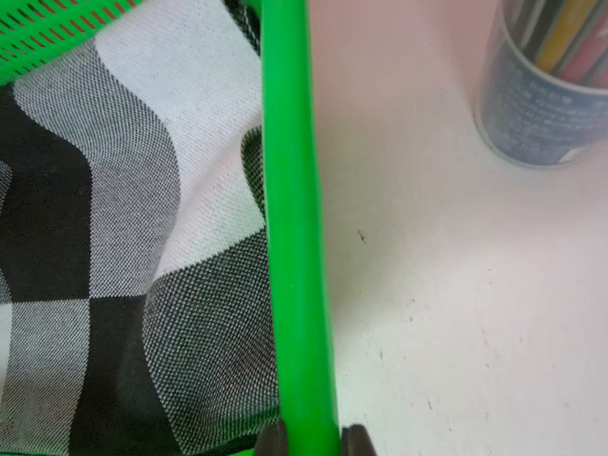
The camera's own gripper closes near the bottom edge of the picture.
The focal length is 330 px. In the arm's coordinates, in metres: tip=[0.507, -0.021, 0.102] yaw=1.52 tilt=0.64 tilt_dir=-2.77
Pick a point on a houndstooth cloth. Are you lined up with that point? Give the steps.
Houndstooth cloth: pixel (88, 240)
Spot straight below the gripper: (325, 444)
Gap right in the picture: about -0.174 m
Gap up in the picture: about 0.071 m
Picture right, in the arm's axes = (cos(yaw), sin(yaw)) = (cos(1.52), sin(1.52)) = (0.051, 0.999)
Picture up, in the arm's axes = (-sin(yaw), cos(yaw)) = (-0.999, 0.051)
Move = gap right * picture right + gap up * picture up = -0.174 * (0.051, 0.999) + 0.071 * (-0.999, 0.051) = (-0.080, -0.170) m
New position = tip + move = (0.507, -0.021) + (-0.080, -0.170) = (0.427, -0.191) m
Distance to move = sqrt((-0.080)^2 + (-0.170)^2) = 0.188 m
Lined up (within 0.02 m)? 0.188 >= 0.02, so no
